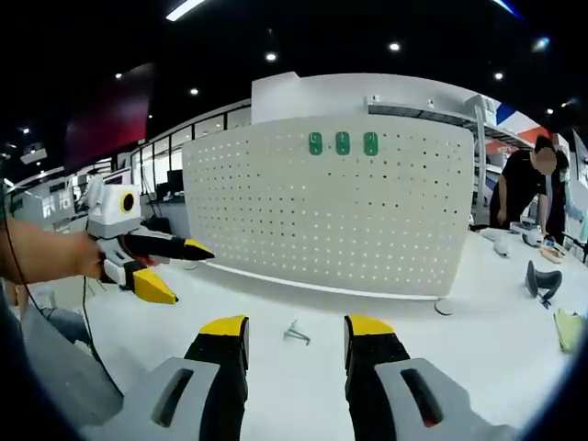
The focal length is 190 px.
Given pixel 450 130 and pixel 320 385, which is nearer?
pixel 320 385

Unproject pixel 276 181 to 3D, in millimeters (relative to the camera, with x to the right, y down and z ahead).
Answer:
(-43, -94, 392)

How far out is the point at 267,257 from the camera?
45.5cm

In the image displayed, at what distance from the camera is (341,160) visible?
0.336 m

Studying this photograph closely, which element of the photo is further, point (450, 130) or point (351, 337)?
point (450, 130)

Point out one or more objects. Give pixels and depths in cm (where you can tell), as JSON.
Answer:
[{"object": "table", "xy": [460, 367]}, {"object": "loose hook", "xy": [295, 333], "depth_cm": 29.9}, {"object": "pegboard", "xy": [340, 212], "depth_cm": 36.6}]

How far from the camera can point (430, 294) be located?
1.123ft

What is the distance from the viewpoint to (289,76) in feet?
7.343

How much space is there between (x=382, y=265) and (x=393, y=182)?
16.7 centimetres

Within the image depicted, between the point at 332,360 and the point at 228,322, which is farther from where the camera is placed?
the point at 332,360

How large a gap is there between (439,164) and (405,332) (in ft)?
1.017

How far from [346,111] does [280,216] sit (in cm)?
259.9

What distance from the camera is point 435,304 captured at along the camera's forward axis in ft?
1.054

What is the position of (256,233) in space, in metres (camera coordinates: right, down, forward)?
(-0.094, 0.016, 0.447)

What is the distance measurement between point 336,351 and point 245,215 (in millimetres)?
343

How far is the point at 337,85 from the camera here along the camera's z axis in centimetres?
223.6

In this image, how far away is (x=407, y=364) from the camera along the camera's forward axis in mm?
49

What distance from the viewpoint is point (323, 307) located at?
0.368 meters
